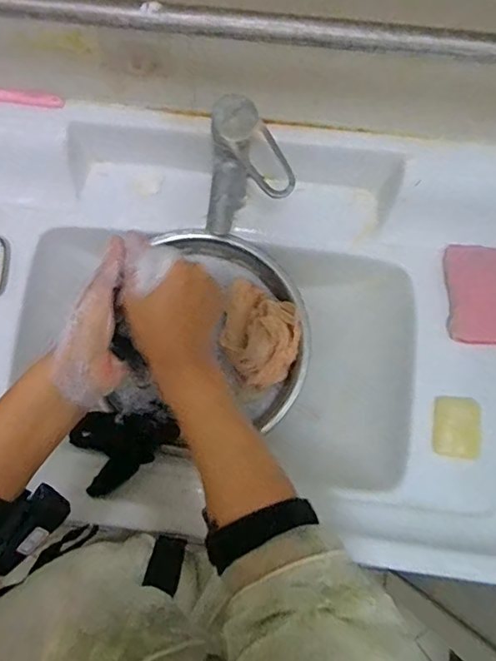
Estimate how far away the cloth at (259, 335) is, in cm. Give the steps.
Endpoints: (255, 284), (256, 391)
Actual span ≈ 13.2 cm
Apparent span = sqrt((256 - 255)^2 + (391 - 284)^2) = 107 px
Focal length ≈ 520 px
Distance from the camera = focal length * actual span / apparent span = 520 * 13.2 / 107 = 64.1 cm
